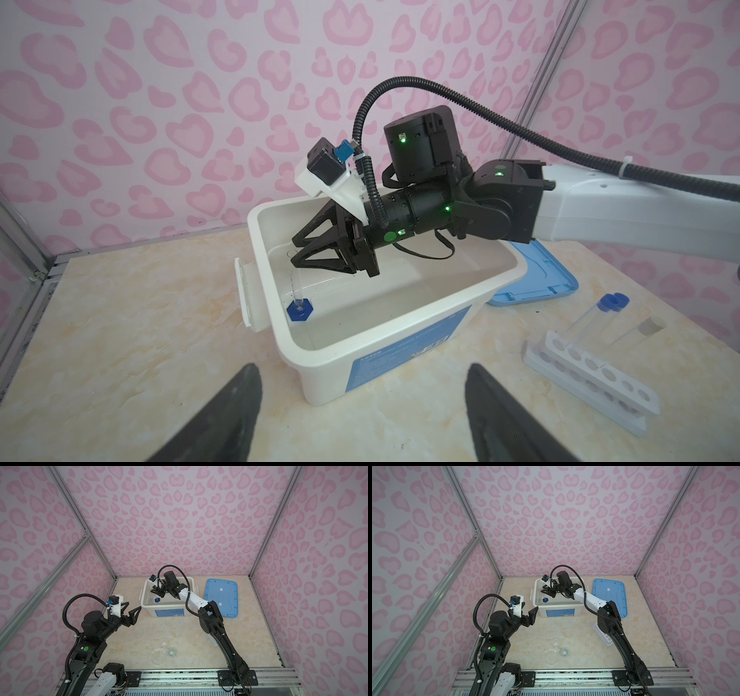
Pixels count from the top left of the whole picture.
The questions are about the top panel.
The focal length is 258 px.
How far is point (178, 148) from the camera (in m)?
0.481
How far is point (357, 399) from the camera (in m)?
0.356
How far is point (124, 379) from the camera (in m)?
0.341
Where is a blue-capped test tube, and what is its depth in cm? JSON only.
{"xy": [596, 323], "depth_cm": 34.5}
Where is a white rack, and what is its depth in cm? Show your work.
Location: (593, 376)
Edges: (580, 398), (602, 361)
Size in the image = sqrt((602 - 580)^2 + (398 - 361)^2) = 43 px
Physical size: about 6.3 cm
Distance from the camera = focal length * physical size / size in the image = 258 * 6.3 / 43 = 37.8 cm
